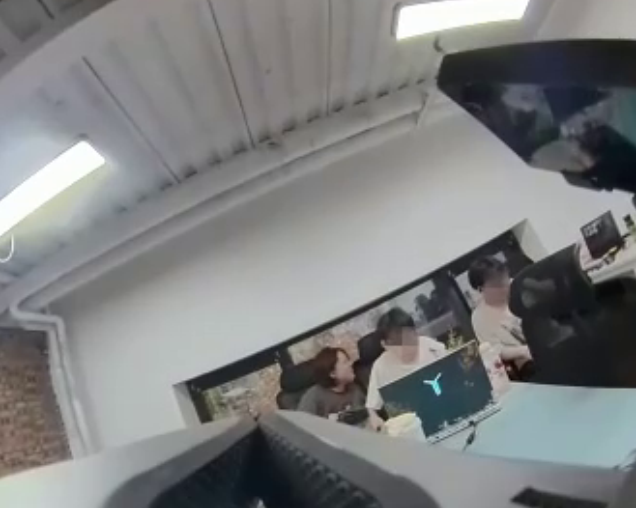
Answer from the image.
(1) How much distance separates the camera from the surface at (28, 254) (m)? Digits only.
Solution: 1.69
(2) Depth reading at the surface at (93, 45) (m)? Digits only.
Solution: 0.80
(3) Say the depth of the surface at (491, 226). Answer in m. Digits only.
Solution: 2.51
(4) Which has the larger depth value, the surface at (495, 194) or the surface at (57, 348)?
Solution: surface at (495, 194)
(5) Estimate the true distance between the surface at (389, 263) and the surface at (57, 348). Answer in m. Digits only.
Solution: 2.87
